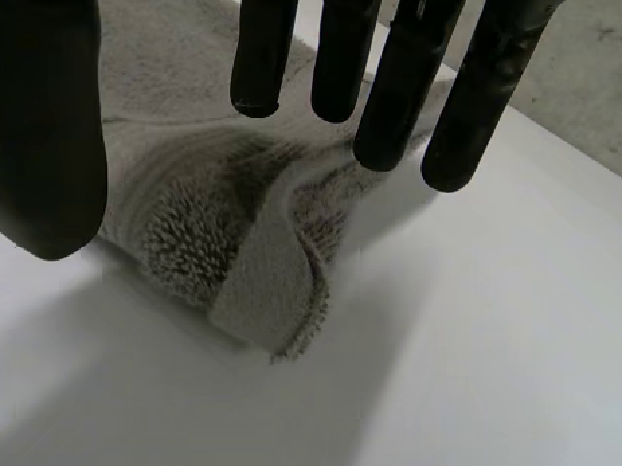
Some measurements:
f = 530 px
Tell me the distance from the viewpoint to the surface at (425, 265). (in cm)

29.6 cm

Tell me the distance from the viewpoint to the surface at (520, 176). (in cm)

44.4 cm

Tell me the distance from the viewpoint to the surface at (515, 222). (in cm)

37.2 cm

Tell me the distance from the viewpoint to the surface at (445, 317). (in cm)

27.4 cm

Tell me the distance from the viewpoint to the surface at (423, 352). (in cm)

25.2 cm

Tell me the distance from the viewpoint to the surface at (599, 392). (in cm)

28.5 cm

